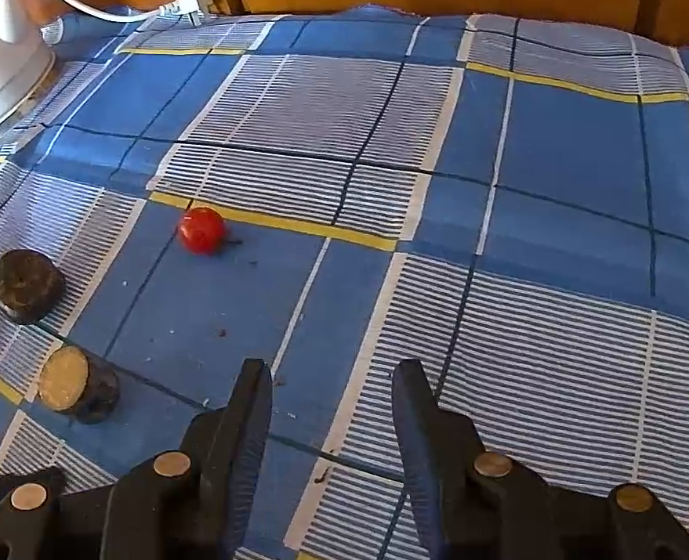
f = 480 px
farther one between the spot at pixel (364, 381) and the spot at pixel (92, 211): spot at pixel (92, 211)
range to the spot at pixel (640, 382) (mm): 187
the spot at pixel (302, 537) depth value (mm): 180
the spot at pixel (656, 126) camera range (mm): 250
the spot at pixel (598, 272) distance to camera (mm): 216
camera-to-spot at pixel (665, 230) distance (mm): 219
